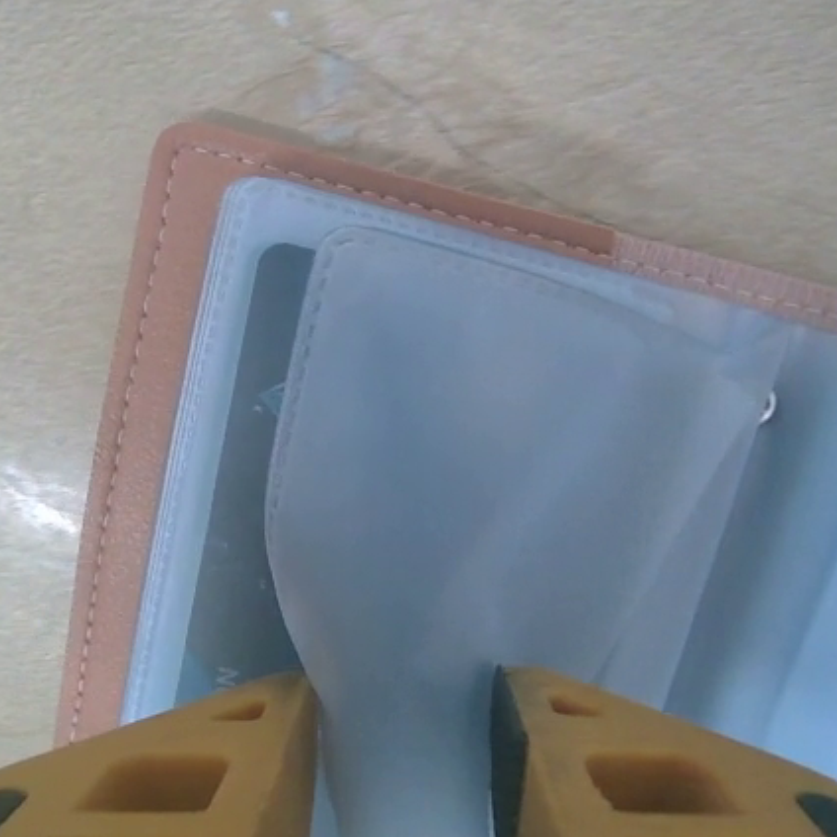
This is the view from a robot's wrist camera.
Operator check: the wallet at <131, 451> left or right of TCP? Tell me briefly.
The wallet at <131, 451>? left.

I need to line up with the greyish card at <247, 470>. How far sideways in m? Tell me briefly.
0.022 metres to the left, roughly.

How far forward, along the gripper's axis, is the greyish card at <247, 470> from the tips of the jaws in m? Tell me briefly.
The greyish card at <247, 470>: 0.023 metres.

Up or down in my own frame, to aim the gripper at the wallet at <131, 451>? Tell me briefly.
It's up in the gripper's frame.

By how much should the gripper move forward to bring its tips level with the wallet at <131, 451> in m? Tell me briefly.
Approximately 0.026 metres.

